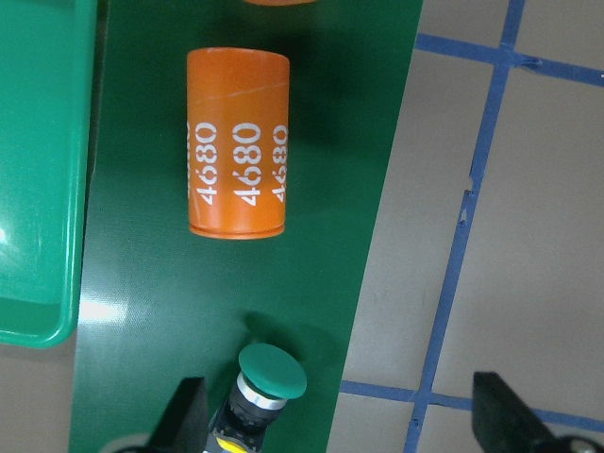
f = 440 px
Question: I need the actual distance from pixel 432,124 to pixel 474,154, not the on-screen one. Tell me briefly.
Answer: Straight line: 3.5 centimetres.

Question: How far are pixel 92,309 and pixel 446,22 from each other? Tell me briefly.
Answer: Roughly 27.3 centimetres in a straight line.

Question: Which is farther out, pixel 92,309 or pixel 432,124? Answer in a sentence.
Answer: Pixel 432,124 is further away.

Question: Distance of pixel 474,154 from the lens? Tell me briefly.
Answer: Close to 29.5 centimetres.

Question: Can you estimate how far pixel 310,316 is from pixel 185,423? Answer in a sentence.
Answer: It comes to 12.3 centimetres.

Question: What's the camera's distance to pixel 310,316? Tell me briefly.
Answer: Roughly 23.8 centimetres.

